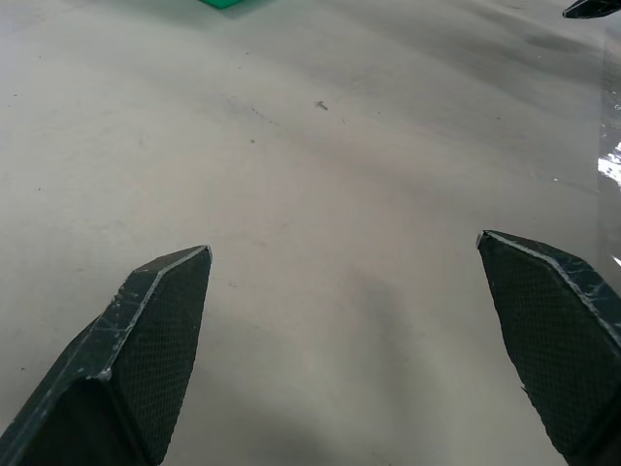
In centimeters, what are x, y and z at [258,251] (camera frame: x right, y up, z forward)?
(-1.9, -0.7, 14.5)

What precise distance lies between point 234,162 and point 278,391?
10.2 centimetres

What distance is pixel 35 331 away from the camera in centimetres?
11.3

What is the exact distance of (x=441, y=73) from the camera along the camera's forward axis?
25.2 centimetres

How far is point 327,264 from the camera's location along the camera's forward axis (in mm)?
145

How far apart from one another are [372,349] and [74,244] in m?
0.109

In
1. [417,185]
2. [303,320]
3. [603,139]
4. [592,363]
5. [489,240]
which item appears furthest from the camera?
[603,139]

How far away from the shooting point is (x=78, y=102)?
7.22 inches

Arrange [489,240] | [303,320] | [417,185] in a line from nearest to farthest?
1. [489,240]
2. [303,320]
3. [417,185]

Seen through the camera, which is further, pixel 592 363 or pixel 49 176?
pixel 49 176

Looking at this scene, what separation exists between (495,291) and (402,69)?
19.8 centimetres

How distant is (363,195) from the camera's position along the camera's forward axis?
0.170 m

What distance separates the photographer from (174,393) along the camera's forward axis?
7.4 cm

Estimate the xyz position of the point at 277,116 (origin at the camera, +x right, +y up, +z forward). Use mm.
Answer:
(-17, 61, 199)

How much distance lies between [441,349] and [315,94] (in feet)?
0.503

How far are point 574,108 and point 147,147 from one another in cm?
26.3

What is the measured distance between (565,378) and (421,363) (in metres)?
0.061

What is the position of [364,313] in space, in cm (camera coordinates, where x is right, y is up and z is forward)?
(1.9, -2.8, 13.5)

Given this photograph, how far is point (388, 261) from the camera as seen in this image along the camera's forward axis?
149 millimetres

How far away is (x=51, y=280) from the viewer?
0.407 feet

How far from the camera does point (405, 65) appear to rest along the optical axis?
0.827 ft

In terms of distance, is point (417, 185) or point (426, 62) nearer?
point (417, 185)

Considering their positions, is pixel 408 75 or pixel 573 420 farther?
pixel 408 75
